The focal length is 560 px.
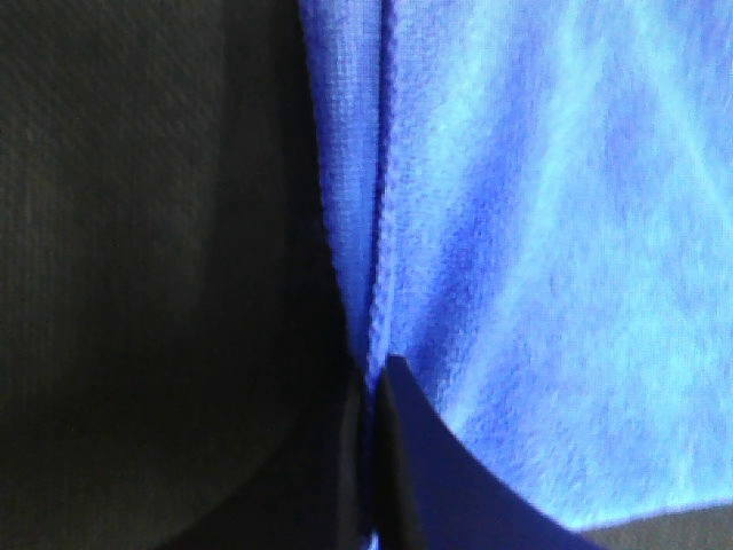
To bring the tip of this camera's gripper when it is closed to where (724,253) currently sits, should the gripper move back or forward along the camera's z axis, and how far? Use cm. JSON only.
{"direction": "forward", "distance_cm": 2.6}

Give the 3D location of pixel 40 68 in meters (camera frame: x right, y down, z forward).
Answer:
(-0.050, -0.028, 0.089)

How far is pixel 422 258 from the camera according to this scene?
115 mm

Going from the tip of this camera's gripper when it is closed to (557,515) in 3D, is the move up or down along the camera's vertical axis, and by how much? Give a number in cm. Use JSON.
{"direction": "down", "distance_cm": 3.0}

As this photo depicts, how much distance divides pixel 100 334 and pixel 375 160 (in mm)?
58

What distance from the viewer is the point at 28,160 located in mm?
90

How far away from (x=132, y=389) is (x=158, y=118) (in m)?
0.048

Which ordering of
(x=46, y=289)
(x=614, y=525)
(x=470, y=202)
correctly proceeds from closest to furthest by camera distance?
(x=46, y=289)
(x=470, y=202)
(x=614, y=525)

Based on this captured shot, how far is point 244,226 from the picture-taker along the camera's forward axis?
0.343 ft

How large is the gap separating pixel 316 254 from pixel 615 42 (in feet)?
0.273

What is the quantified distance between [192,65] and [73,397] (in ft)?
0.197

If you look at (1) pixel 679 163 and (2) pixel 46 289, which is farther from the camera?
(1) pixel 679 163

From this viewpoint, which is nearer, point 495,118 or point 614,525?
point 495,118

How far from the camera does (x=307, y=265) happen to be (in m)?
0.110

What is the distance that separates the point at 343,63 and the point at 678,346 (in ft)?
0.363

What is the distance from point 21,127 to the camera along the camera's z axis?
8.9 cm

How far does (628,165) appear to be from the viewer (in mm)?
135

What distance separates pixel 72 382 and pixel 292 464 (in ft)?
0.147

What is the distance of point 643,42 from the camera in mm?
131

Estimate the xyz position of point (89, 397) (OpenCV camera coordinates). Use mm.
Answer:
(-47, 25, 99)

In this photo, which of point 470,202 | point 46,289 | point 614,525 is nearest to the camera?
point 46,289

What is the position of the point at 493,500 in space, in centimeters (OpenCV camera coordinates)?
(1.6, 3.0, 6.9)

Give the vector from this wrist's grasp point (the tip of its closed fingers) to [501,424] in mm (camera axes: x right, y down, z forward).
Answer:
(30, 7, 5)

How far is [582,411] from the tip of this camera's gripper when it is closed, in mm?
54

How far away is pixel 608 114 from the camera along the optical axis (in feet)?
0.432

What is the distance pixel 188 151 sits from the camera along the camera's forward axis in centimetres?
9.9

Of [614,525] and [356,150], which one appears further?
[614,525]
